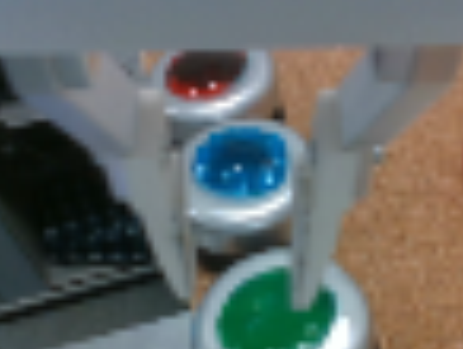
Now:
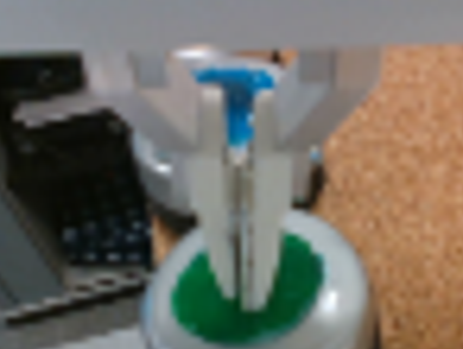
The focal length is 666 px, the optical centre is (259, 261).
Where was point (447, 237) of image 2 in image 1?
[427, 268]
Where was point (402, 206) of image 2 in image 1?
[390, 241]
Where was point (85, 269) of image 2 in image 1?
[68, 267]
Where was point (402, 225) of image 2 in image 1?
[390, 258]
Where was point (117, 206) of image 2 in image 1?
[97, 204]
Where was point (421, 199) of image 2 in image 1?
[406, 236]
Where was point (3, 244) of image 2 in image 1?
out of view
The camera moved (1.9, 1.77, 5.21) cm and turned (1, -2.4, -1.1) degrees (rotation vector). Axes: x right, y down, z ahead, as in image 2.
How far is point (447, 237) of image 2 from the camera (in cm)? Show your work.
Match in image 1: (427, 268)
Lens distortion: small
Without the rotation = (427, 268) rotated by (-1, 2.4, 1.1) degrees = (457, 283)
Parallax in y = 283 - 237 = 46 px
Pixels from centre = 283 - 261 = 22 px
Depth = (focal length · move down - pixels from centre · move ahead) / parallax = (666 · 1.77 - 22 · 5.21) / 46 = (1178.82 - 114.62) / 46 = 1064.2 / 46 = 23.1 cm
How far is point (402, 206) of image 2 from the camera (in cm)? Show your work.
Match in image 1: (390, 241)
Lens distortion: small
Without the rotation = (390, 241) rotated by (-1, 2.4, 1.1) degrees = (419, 255)
Parallax in y = 255 - 206 = 49 px
Pixels from centre = 255 - 261 = -6 px
Depth = (focal length · move down - pixels from centre · move ahead) / parallax = (666 · 1.77 - (-6) · 5.21) / 49 = (1178.82 - (-31.26)) / 49 = 1210.08 / 49 = 24.7 cm
